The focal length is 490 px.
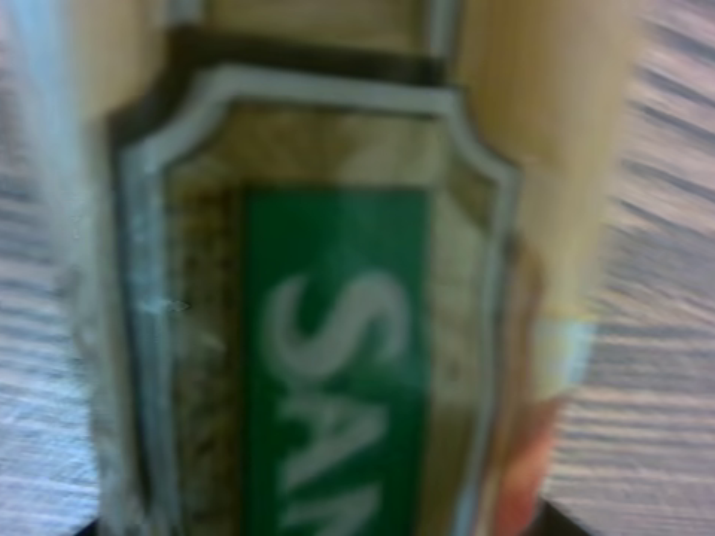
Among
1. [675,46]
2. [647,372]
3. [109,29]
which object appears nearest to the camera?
[109,29]

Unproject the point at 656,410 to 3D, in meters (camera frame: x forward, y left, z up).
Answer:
(0.114, -0.069, -0.033)

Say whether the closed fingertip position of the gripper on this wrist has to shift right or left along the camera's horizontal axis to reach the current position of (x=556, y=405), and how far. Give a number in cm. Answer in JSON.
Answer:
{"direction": "right", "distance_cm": 4.9}

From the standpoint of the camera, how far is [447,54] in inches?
2.91

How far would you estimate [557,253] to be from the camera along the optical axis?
95 mm

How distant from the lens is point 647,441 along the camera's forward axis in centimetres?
11.7

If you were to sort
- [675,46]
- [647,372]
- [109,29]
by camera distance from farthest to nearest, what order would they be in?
[647,372] → [675,46] → [109,29]

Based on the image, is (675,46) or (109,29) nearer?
(109,29)

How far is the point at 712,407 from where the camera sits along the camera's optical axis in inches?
4.61

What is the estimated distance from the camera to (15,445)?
8.8 centimetres

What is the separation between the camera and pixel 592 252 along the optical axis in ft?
0.320

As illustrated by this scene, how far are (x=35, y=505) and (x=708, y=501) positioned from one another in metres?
0.158

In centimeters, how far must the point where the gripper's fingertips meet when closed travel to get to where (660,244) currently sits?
7.7

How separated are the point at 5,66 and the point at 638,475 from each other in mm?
154

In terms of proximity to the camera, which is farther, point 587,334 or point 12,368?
point 587,334

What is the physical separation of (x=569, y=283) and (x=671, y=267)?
0.023m

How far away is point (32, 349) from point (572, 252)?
0.102 meters

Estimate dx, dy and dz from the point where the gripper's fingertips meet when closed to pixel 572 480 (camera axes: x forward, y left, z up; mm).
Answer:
(22, -56, -16)

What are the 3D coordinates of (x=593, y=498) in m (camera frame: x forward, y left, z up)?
(0.120, -0.057, -0.056)

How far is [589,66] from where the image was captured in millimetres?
83

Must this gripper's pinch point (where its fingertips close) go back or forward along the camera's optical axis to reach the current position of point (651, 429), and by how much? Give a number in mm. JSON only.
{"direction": "forward", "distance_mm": 21}

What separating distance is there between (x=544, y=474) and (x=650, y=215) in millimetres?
62

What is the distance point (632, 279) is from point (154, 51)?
98 millimetres

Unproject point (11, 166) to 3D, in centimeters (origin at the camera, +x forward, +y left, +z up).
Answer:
(7.3, 5.5, 1.6)

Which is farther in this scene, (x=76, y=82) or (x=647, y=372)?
(x=647, y=372)

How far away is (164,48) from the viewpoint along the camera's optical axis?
0.066 m

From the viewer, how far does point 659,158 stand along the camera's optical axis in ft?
0.309
